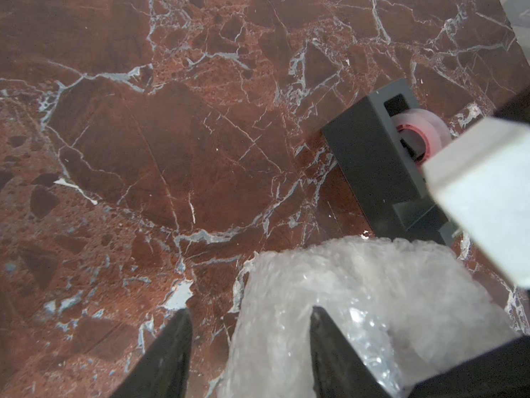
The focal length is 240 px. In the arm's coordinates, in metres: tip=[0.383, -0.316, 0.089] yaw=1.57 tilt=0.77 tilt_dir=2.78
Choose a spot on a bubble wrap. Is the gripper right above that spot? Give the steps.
Bubble wrap: at (449, 317)
Going straight down, the gripper lands at: (214, 290)
Offset right in the picture ≈ 0.075 m
Offset up in the picture ≈ 0.000 m
Picture right, in the arm's axes = (cos(yaw), sin(yaw)) = (cos(1.57), sin(1.57)) = (0.001, 1.000)
Picture up, in the arm's axes = (-sin(yaw), cos(yaw)) = (-1.000, 0.001)
Move = offset right × picture right + offset up × picture up = 0.075 × (0.001, 1.000) + 0.000 × (-1.000, 0.001) = (0.000, 0.075) m
Goal = tip + move = (0.383, -0.316) + (0.000, 0.075) = (0.383, -0.241) m
Distance to move = √(0.000² + 0.075²) = 0.075 m
Lined up (within 0.02 m)? 0.075 ≥ 0.02, so no
